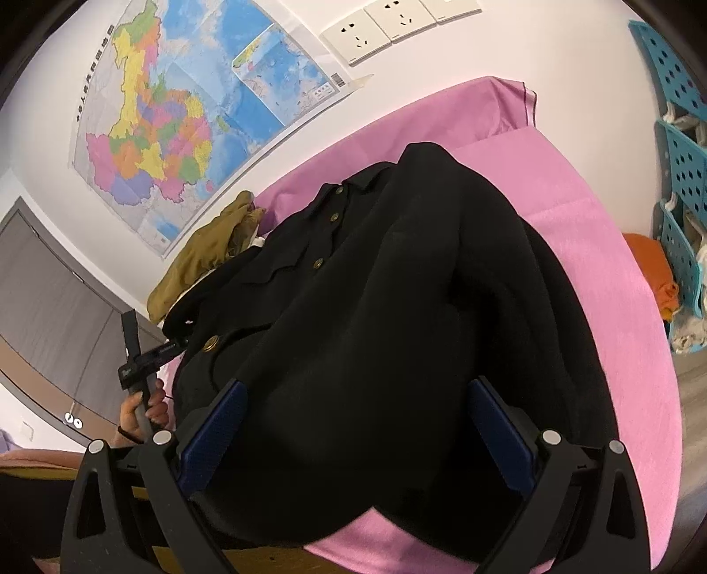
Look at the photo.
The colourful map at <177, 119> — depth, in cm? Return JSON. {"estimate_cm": 43.0}
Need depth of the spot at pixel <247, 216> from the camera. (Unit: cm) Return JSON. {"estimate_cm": 54.3}
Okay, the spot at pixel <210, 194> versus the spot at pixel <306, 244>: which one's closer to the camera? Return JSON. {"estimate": "spot at pixel <306, 244>"}
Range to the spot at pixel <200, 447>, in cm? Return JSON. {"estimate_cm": 6.6}
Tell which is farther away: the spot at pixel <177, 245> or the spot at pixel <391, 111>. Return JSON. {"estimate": "spot at pixel <177, 245>"}
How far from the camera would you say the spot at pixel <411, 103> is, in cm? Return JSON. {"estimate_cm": 38.5}
